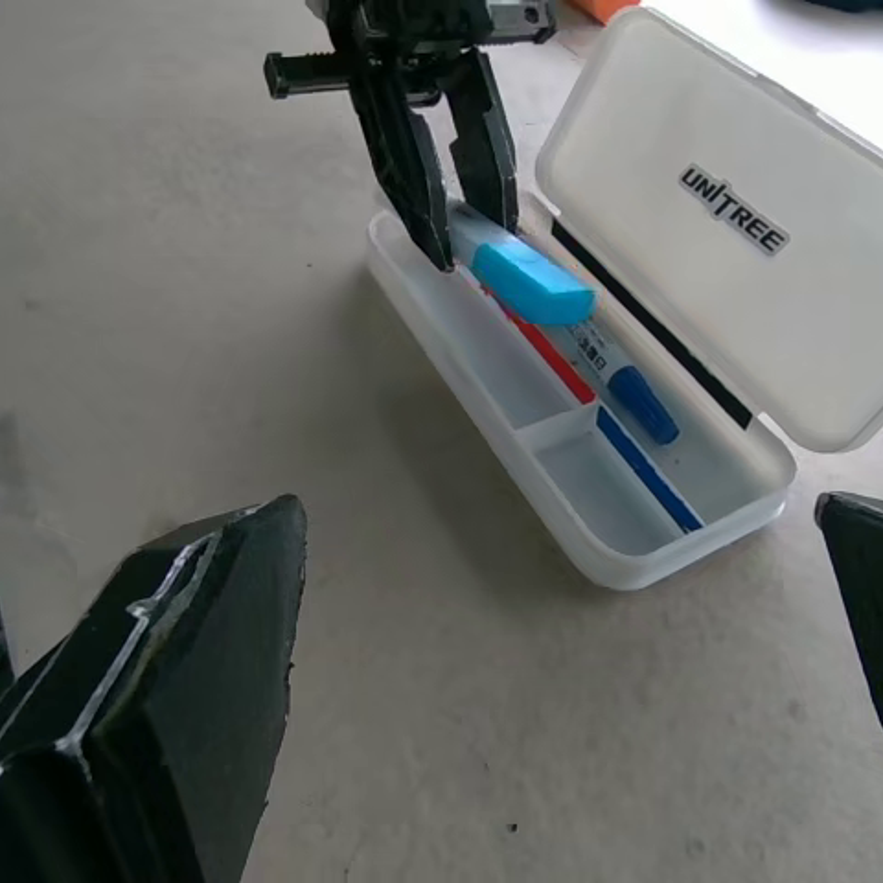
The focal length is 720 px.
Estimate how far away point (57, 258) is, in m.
0.305
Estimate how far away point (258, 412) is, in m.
0.262
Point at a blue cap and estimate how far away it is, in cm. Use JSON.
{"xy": [630, 387], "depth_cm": 27.3}
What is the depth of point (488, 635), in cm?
21.5
